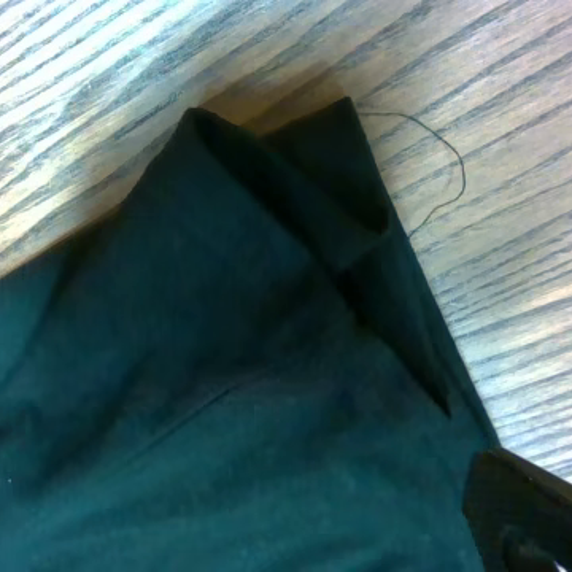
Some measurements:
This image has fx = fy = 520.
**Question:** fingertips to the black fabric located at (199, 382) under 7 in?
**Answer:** Yes

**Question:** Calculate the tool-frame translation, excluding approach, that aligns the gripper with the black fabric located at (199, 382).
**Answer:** Left: 0.3 in, down: 1.2 in

